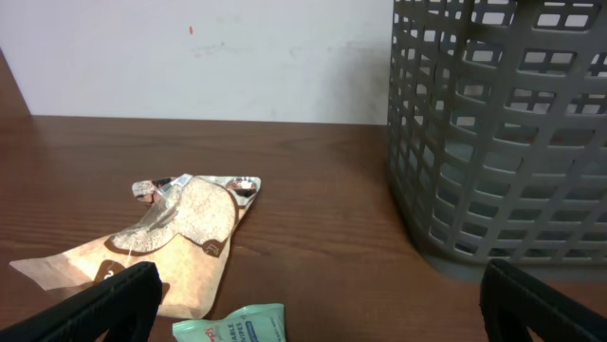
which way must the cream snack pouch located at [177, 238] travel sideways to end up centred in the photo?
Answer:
right
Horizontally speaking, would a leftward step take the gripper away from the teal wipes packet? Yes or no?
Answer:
no
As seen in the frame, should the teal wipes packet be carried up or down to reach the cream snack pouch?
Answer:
up
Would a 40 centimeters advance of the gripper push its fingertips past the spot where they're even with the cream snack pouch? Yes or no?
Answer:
yes
